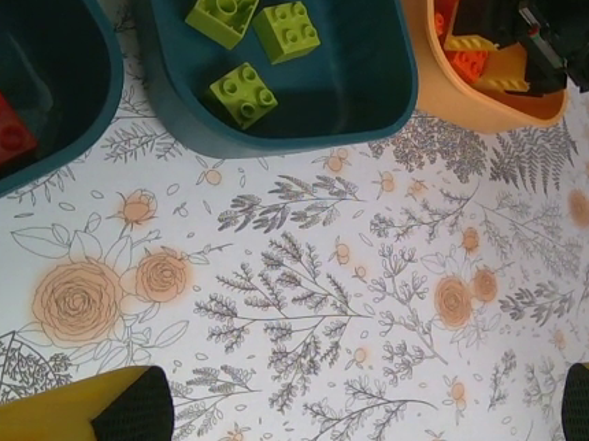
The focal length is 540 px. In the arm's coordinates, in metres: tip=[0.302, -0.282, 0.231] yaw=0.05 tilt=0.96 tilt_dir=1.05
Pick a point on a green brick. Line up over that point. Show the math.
Green brick: pixel (240, 89)
Spot straight below the gripper: (94, 375)
Error right in the picture ≈ 0.054 m
Error up in the picture ≈ 0.159 m
Picture right, in the arm's axes = (cos(yaw), sin(yaw)) = (cos(0.05), sin(0.05)) = (0.999, 0.050)
Picture up, in the arm's axes = (-sin(yaw), cos(yaw)) = (-0.050, 0.999)
Move = error right · picture right + error up · picture up = 0.054 · (0.999, 0.050) + 0.159 · (-0.050, 0.999) = (0.046, 0.162) m
Target = tip + move = (0.302, -0.282) + (0.046, 0.162) = (0.348, -0.120) m
Distance to move = √(0.046² + 0.162²) = 0.168 m
Lined up already (within 0.02 m)? 0.168 ≥ 0.02, so no
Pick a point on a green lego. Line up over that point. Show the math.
Green lego: pixel (286, 32)
Spot straight below the gripper: (94, 375)
Error right in the picture ≈ 0.080 m
Error up in the picture ≈ 0.207 m
Picture right, in the arm's axes = (cos(yaw), sin(yaw)) = (cos(0.05), sin(0.05)) = (0.999, 0.050)
Picture up, in the arm's axes = (-sin(yaw), cos(yaw)) = (-0.050, 0.999)
Move = error right · picture right + error up · picture up = 0.080 · (0.999, 0.050) + 0.207 · (-0.050, 0.999) = (0.070, 0.211) m
Target = tip + move = (0.302, -0.282) + (0.070, 0.211) = (0.372, -0.071) m
Distance to move = √(0.070² + 0.211²) = 0.222 m
Lined up already (within 0.02 m)? 0.222 ≥ 0.02, so no
